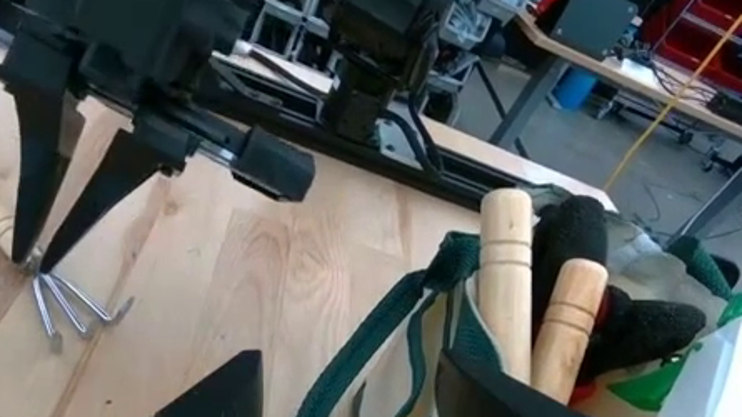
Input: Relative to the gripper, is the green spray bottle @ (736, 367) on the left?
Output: no
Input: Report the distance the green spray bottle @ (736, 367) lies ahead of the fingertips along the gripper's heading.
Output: approximately 4.0cm
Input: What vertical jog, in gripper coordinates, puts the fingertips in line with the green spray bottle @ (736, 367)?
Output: 2.2cm down
